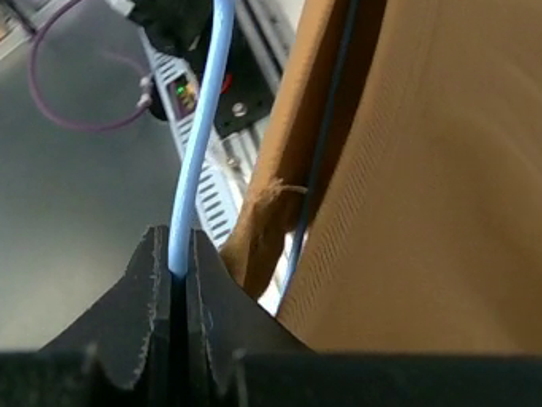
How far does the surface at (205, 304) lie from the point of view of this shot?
about 94 mm
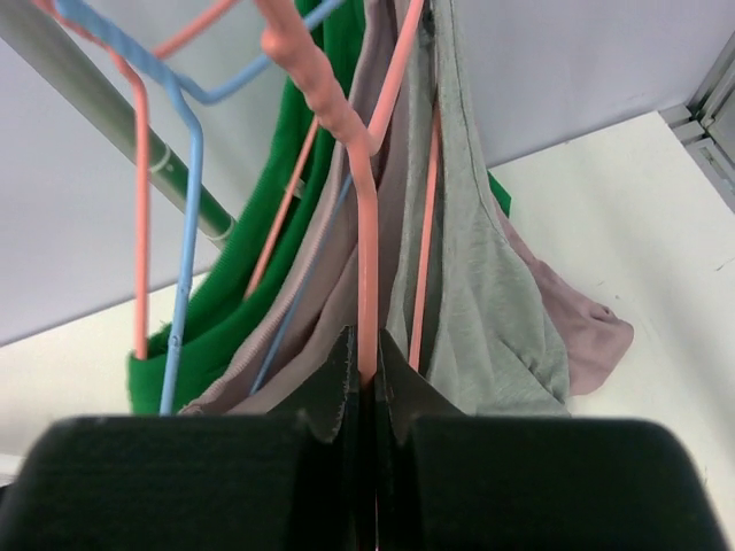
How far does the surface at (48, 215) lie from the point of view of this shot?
about 440 mm
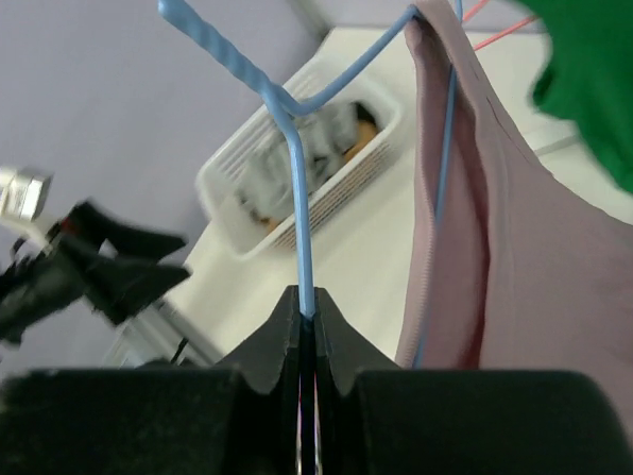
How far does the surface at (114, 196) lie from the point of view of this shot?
about 769 mm
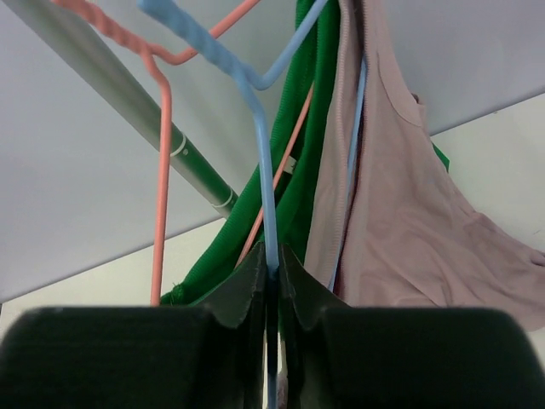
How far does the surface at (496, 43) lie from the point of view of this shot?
about 396 mm
